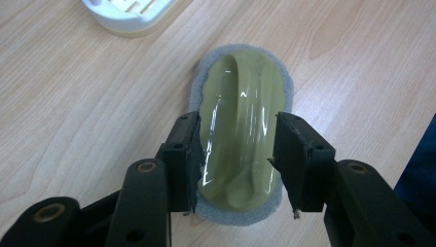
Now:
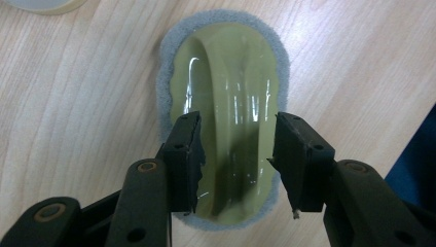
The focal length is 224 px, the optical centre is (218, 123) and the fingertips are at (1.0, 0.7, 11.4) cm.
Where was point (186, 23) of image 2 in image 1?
[220, 49]
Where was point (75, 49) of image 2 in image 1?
[136, 61]
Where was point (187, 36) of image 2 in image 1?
[221, 56]
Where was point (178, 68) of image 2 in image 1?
[211, 75]
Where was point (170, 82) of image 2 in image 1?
[203, 86]
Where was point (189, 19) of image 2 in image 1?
[223, 47]
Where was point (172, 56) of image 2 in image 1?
[207, 68]
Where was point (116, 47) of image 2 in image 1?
[165, 64]
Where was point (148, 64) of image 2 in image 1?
[186, 78]
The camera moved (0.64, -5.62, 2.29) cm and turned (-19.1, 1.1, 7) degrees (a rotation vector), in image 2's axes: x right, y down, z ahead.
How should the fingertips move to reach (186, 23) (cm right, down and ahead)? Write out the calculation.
In image 1: (220, 49)
Lens distortion: small
With the camera's turn undone = (220, 49) rotated by (19.1, -1.1, -7) degrees = (200, -47)
Shift in y = -47 - 23 = -70 px
Pixels from centre = -47 - 123 = -170 px
Depth = (focal length * move down - pixels from centre * move ahead) / shift = (224 * (-5.62) - (-170) * 2.29) / (-70) = (-1258.88 - (-389.3)) / (-70) = -869.58 / (-70) = 12.4 cm
Right of the camera = (x - centre x) * depth / focal length = (186 - 218) * 12.4 / 224 = -1.8 cm
Down from the camera = (y - centre y) * depth / focal length = (23 - 123) * 12.4 / 224 = -5.5 cm
From the fingertips = (right, down, depth) - fingertips = (-1.8, -5.5, 12.4) - (1.0, 0.7, 11.4) = (-2.8, -6.2, 1.0) cm
Between the fingers? no
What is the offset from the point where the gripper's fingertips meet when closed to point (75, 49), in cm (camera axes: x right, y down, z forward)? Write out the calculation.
In image 1: (136, 61)
Lens distortion: small
With the camera's turn undone = (136, 61) rotated by (19.1, -1.1, -7) degrees = (104, -18)
Shift in y = -18 - 49 = -67 px
Pixels from centre = -18 - 123 = -141 px
Depth = (focal length * move down - pixels from centre * move ahead) / shift = (224 * (-5.62) - (-141) * 2.29) / (-67) = (-1258.88 - (-322.89)) / (-67) = -935.99 / (-67) = 14.0 cm
Right of the camera = (x - centre x) * depth / focal length = (75 - 218) * 14.0 / 224 = -8.9 cm
Down from the camera = (y - centre y) * depth / focal length = (49 - 123) * 14.0 / 224 = -4.6 cm
From the fingertips = (right, down, depth) - fingertips = (-8.9, -4.6, 14.0) - (1.0, 0.7, 11.4) = (-9.9, -5.3, 2.6) cm
Between the fingers? no
